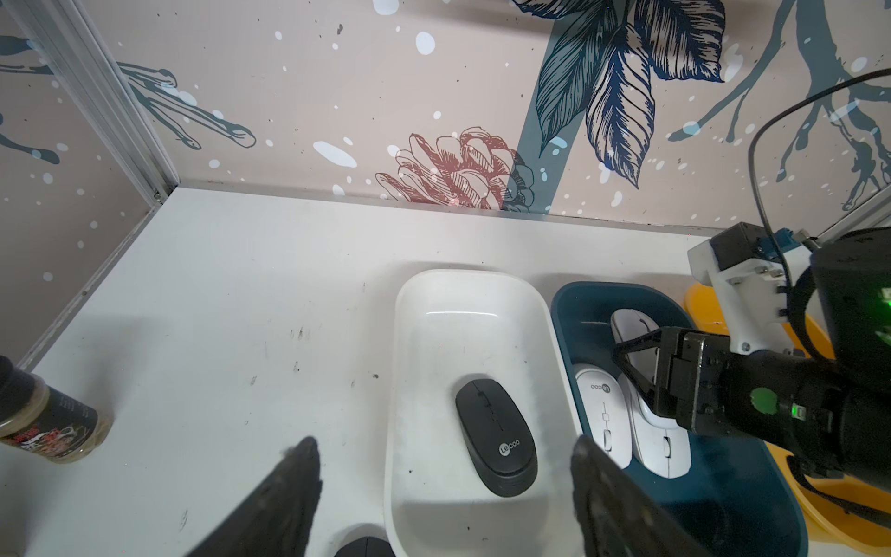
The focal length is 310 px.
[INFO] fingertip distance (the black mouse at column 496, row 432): 8.5 inches
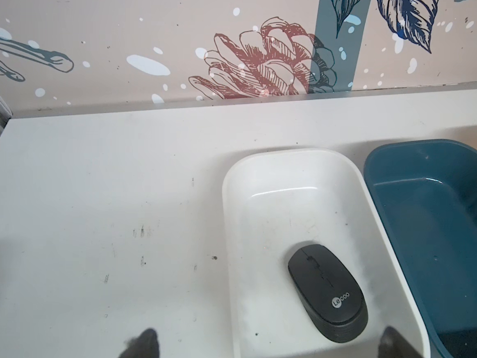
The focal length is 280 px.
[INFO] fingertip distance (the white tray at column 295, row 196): 11.2 inches
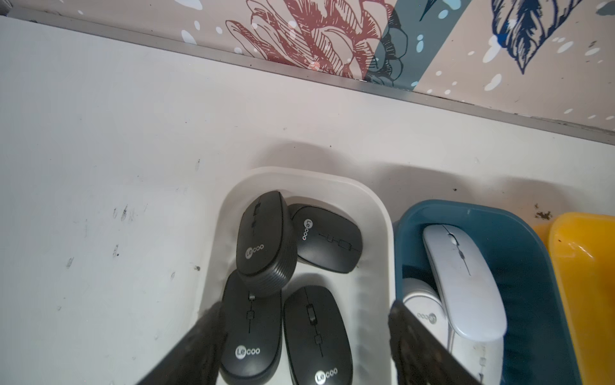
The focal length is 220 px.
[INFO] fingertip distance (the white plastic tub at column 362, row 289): 6.1 inches
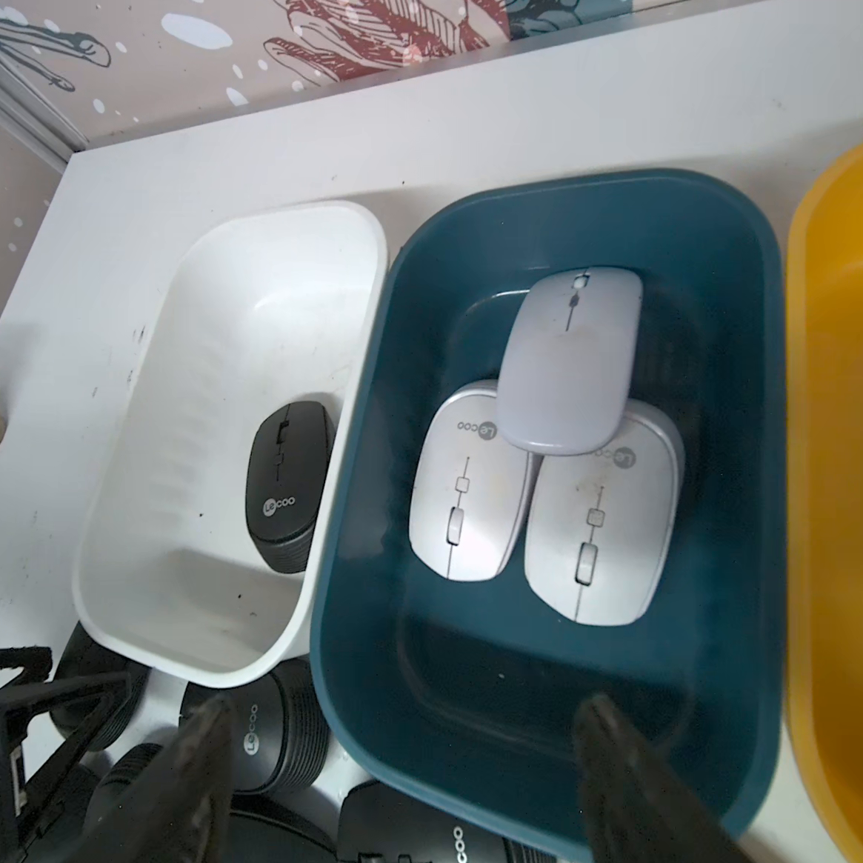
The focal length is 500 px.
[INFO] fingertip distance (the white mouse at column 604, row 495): 5.9 inches
